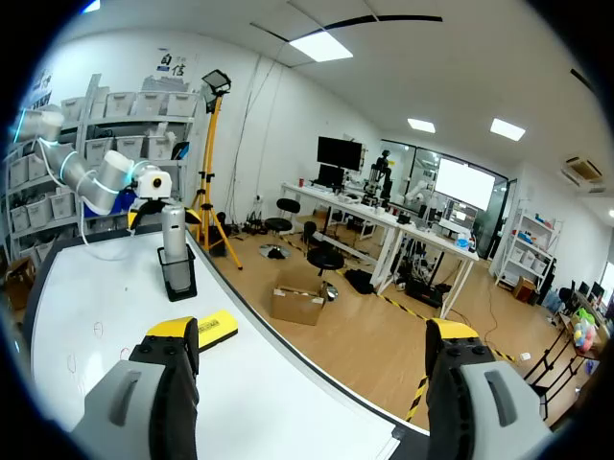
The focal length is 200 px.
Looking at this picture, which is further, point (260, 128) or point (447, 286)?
point (260, 128)

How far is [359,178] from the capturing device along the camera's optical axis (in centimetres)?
442.5

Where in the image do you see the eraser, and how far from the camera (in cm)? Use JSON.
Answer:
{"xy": [216, 329], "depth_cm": 29.5}

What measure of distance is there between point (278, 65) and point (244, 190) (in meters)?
2.074

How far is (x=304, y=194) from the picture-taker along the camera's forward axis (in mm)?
2128

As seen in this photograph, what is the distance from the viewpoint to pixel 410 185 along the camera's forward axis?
509.1 cm

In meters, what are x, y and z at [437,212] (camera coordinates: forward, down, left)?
(1.758, -0.227, -1.272)

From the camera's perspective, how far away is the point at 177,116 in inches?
49.97

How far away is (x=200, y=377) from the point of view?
217mm

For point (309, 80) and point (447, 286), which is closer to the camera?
point (447, 286)

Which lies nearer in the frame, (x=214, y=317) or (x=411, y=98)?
(x=214, y=317)

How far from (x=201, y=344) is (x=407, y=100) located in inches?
160.43

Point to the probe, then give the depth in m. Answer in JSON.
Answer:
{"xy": [174, 231], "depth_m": 0.320}

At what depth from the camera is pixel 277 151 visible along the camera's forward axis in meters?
2.954

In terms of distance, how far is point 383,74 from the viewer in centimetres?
216.1

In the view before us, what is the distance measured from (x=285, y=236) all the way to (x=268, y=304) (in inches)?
59.16

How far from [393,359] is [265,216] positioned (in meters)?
2.739

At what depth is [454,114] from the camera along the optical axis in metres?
2.465

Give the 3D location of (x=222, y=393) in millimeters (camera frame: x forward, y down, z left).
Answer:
(205, 232, 132)
